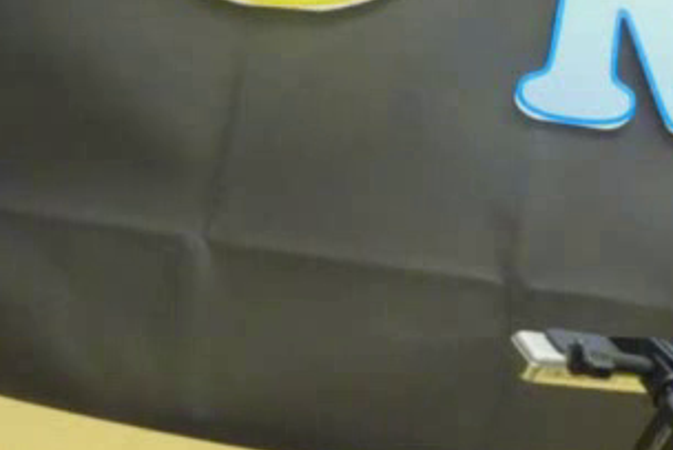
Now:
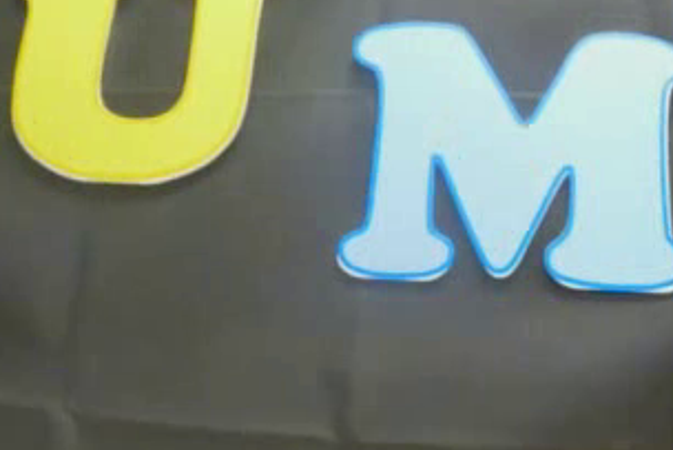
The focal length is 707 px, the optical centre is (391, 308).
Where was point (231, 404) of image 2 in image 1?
[392, 243]
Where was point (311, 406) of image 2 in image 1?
[476, 251]
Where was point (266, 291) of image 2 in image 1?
[436, 125]
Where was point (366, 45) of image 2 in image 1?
out of view
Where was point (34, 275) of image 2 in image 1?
[187, 99]
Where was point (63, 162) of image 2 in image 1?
out of view
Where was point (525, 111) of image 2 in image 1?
out of view
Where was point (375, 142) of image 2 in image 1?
out of view
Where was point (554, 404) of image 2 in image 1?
out of view
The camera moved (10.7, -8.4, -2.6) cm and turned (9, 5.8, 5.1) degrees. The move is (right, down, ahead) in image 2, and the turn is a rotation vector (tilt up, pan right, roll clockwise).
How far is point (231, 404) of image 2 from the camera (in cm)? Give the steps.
Same point in image 1: (392, 243)
Lens distortion: too large to triangulate
Depth ≈ 80.9 cm
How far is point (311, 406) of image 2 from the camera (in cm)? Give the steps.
Same point in image 1: (476, 251)
Lens distortion: too large to triangulate
Depth ≈ 81.5 cm
